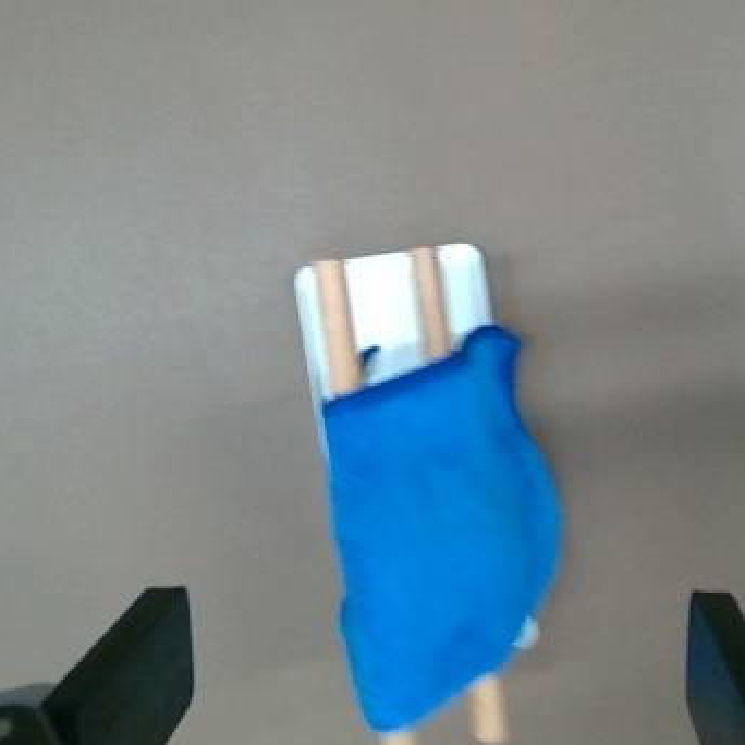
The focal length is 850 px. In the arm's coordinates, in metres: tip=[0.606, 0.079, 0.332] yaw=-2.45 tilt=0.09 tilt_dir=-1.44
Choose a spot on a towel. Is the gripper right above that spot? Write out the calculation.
Towel: pixel (445, 499)
Where the gripper would land: (447, 458)
Offset right in the picture: about -0.002 m
Offset up in the picture: about -0.019 m
Picture right, in the arm's axes = (cos(yaw), sin(yaw)) = (cos(-2.45), sin(-2.45)) = (-0.770, -0.638)
Picture up, in the arm's axes = (-sin(yaw), cos(yaw)) = (0.638, -0.770)
Move = offset right * picture right + offset up * picture up = -0.002 * (-0.770, -0.638) + (-0.019) * (0.638, -0.770) = (-0.011, 0.016) m
Goal = tip + move = (0.606, 0.079) + (-0.011, 0.016) = (0.595, 0.095) m
Distance to move = sqrt((-0.011)^2 + 0.016^2) = 0.019 m
Lined up (within 0.02 m)? 0.019 < 0.02, so yes
